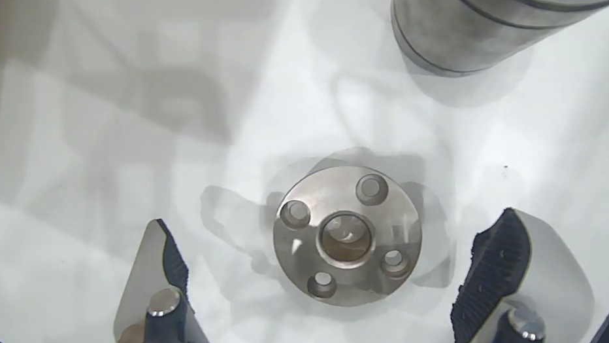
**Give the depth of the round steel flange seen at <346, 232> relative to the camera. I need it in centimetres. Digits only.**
11.5

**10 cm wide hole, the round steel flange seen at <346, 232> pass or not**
Yes.

